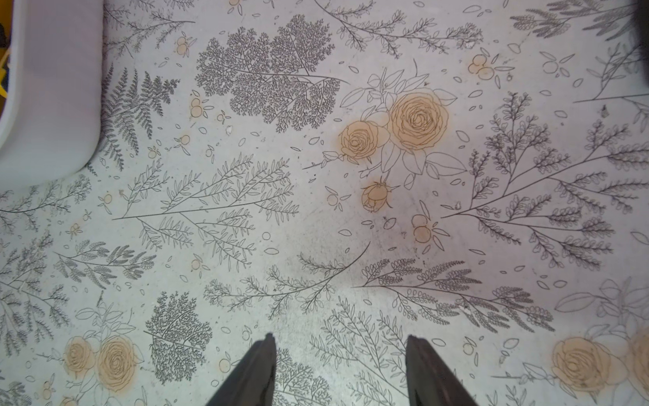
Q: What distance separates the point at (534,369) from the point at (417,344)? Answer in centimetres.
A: 10.8cm.
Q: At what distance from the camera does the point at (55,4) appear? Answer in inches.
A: 8.7in.
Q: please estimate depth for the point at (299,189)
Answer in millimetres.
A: 195mm.
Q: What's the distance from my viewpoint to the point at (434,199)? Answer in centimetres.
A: 16.8cm.
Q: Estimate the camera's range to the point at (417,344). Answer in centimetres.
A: 9.0cm.
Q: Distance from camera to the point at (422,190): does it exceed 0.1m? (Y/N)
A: Y.
